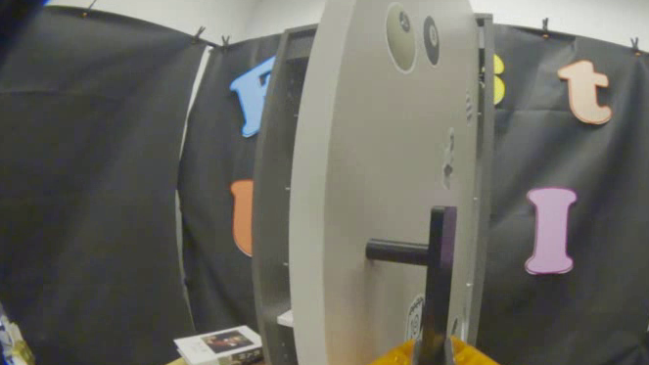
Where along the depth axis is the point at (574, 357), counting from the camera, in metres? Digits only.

0.696

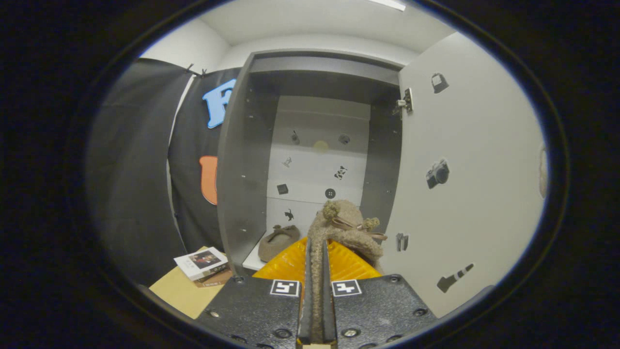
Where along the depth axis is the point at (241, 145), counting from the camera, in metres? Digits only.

0.330

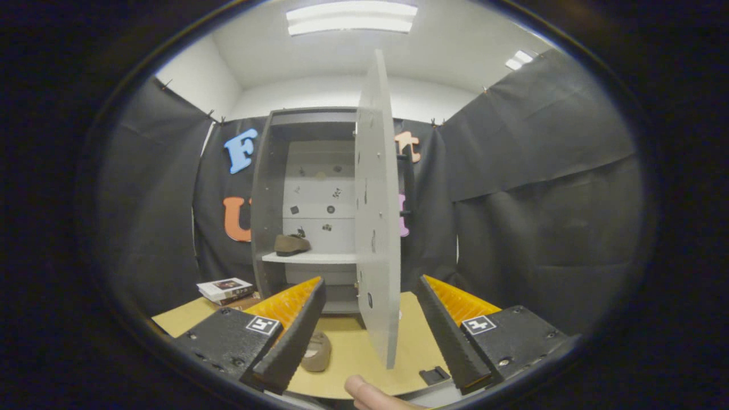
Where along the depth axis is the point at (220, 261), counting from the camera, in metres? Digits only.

0.864

